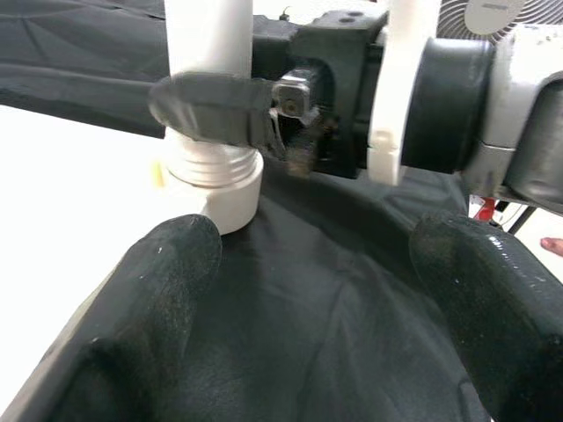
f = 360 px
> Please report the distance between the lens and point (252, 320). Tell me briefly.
I'd say 7.0 inches.
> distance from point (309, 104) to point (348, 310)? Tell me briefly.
Around 4.7 inches.
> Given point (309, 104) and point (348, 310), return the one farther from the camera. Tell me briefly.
The farther one is point (348, 310).
